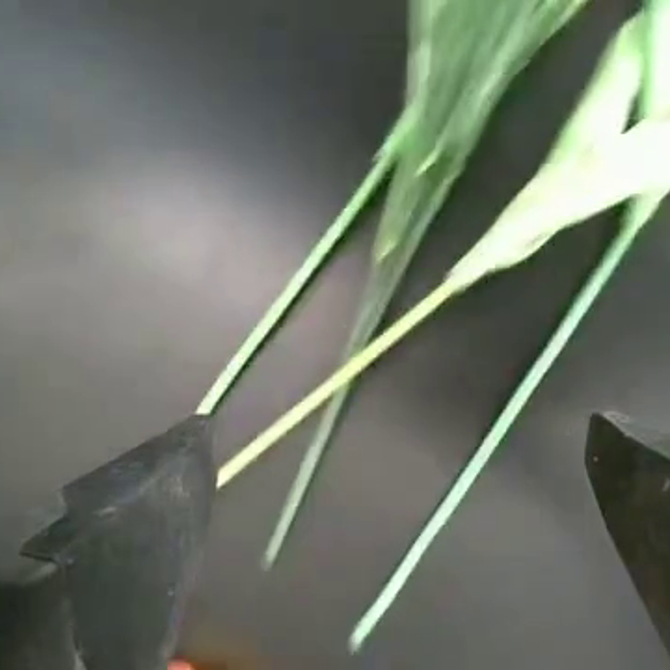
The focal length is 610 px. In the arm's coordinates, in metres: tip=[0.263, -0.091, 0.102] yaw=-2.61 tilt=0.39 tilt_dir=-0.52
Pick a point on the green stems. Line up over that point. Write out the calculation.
Green stems: at (501, 421)
Going straight down, the gripper lands at: (447, 382)
Offset right in the picture ≈ 0.018 m
Offset up in the picture ≈ -0.013 m
Picture right, in the arm's axes = (cos(yaw), sin(yaw)) = (cos(-2.61), sin(-2.61)) = (-0.862, -0.507)
Picture up, in the arm's axes = (-sin(yaw), cos(yaw)) = (0.507, -0.862)
Move = offset right × picture right + offset up × picture up = 0.018 × (-0.862, -0.507) + (-0.013) × (0.507, -0.862) = (-0.022, 0.002) m
Target = tip + move = (0.263, -0.091) + (-0.022, 0.002) = (0.241, -0.089) m
Distance to move = √((-0.022)² + 0.002²) = 0.022 m
Lined up to begin with (within 0.02 m)? 0.022 ≥ 0.02, so no
